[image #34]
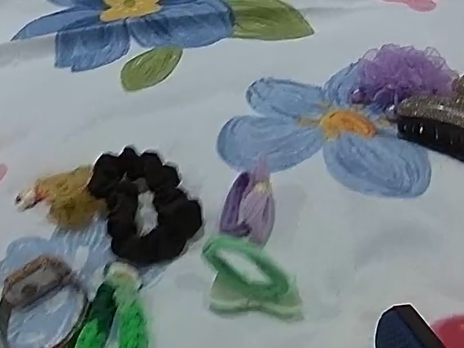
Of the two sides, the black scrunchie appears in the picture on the left.
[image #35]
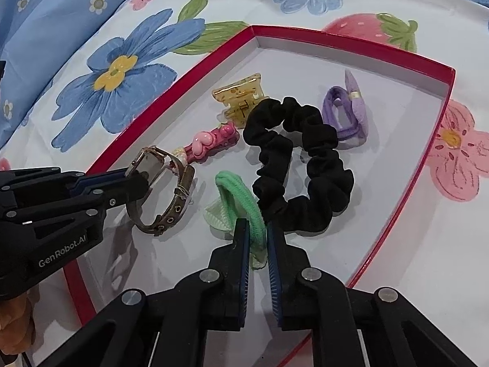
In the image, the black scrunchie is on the right.
